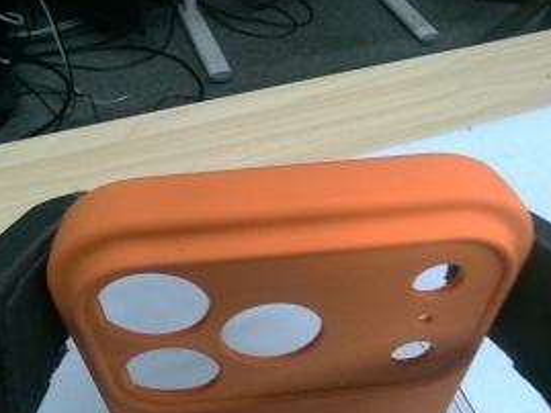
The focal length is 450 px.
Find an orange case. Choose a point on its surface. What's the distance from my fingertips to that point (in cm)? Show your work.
Where the fingertips would meet: pixel (271, 217), depth ~ 11.4 cm
Orange case: pixel (316, 236), depth ~ 6.6 cm
Forward = object depth - fingertip depth = 6.6 - 11.4 = -4.8 cm
Right of the fingertips ~ 0.3 cm
Down from the fingertips ~ 0.0 cm
Distance = sqrt(forward**2 + right**2 + down**2) = sqrt((-4.8)**2 + 0.3**2 + 0.0**2) = 4.8 cm
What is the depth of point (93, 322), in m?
0.075
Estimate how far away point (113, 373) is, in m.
0.085
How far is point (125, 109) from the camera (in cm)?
127.0
